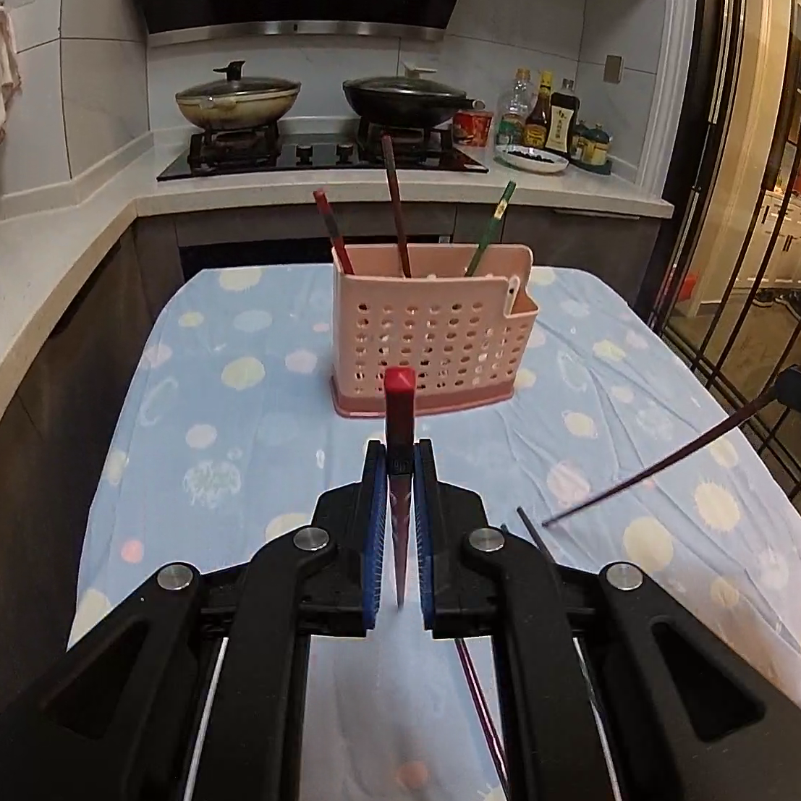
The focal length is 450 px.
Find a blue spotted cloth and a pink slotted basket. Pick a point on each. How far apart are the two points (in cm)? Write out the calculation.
Blue spotted cloth: pixel (231, 436), depth ≈ 37.3 cm
Pink slotted basket: pixel (464, 332), depth ≈ 37.9 cm
Gap in the image plane ≈ 22.6 cm
Depth gap = 37.9 - 37.3 = 0.6 cm
Straight-line distance = sqrt(gap in the image plane^2 + depth gap^2) = sqrt(22.6^2 + 0.6^2) = 22.6 cm
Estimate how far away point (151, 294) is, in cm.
87.5
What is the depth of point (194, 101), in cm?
84.5
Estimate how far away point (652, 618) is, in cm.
4.8
